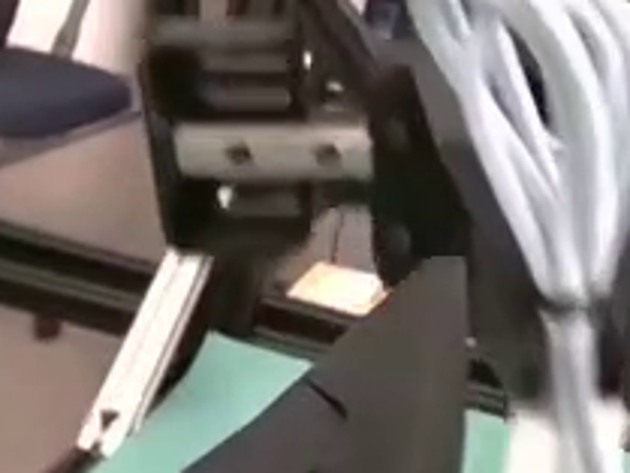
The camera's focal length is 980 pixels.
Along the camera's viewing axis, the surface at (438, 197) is 20.0 centimeters out.
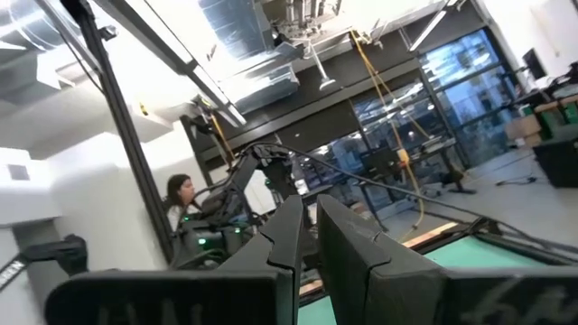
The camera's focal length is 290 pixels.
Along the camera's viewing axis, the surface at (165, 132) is 380.6 centimeters out.
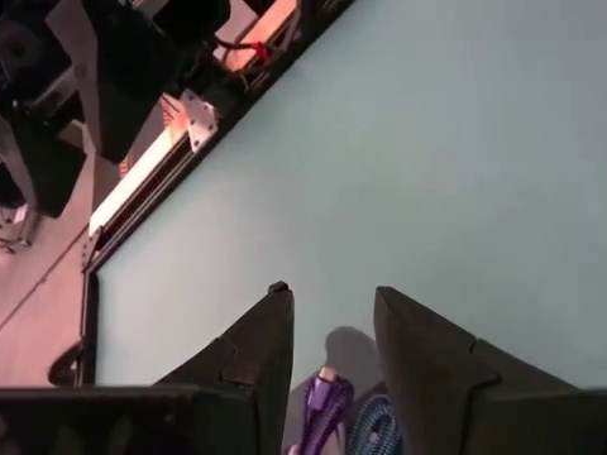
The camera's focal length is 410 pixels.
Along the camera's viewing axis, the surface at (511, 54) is 32.9 centimeters out.
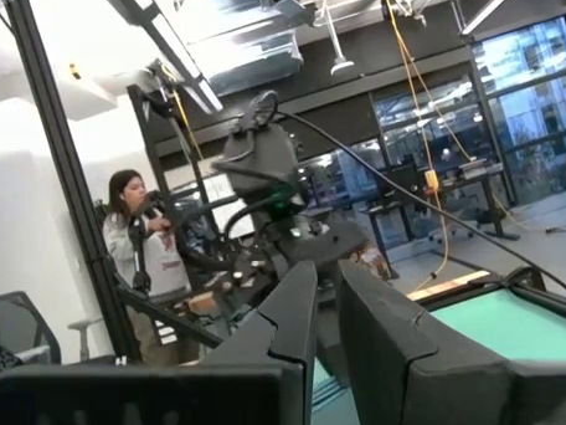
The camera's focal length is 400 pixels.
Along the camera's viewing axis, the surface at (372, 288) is 8.5 centimeters out.
